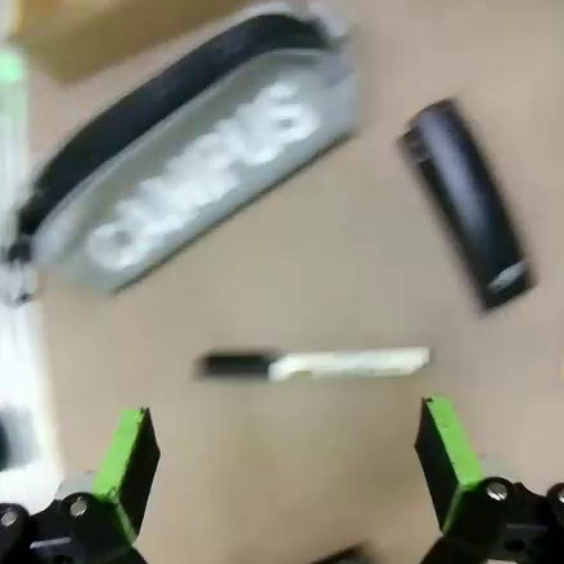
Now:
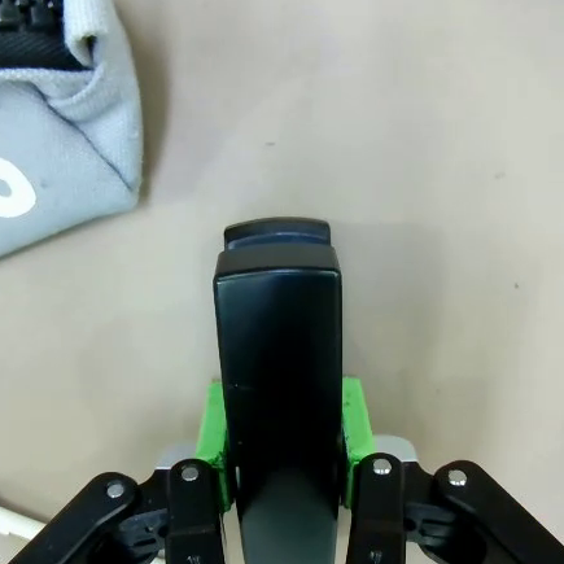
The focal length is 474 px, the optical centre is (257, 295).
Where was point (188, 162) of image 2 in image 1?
[371, 111]
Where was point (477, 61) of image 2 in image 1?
[482, 32]
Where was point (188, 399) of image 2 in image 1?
[410, 228]
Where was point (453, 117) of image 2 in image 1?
[482, 59]
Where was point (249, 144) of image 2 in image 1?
[397, 96]
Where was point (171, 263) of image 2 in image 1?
[379, 158]
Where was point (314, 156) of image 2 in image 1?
[428, 93]
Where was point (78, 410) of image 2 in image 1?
[346, 258]
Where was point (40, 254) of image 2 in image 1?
[304, 175]
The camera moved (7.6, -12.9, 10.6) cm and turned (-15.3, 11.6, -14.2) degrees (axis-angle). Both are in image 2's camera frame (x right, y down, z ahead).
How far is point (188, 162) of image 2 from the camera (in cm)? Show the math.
Same point in image 1: (371, 111)
Lens distortion: too large to triangulate
Depth: about 14.5 cm
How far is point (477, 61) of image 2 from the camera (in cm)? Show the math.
Same point in image 1: (482, 32)
Lens distortion: too large to triangulate
Depth: about 13.3 cm
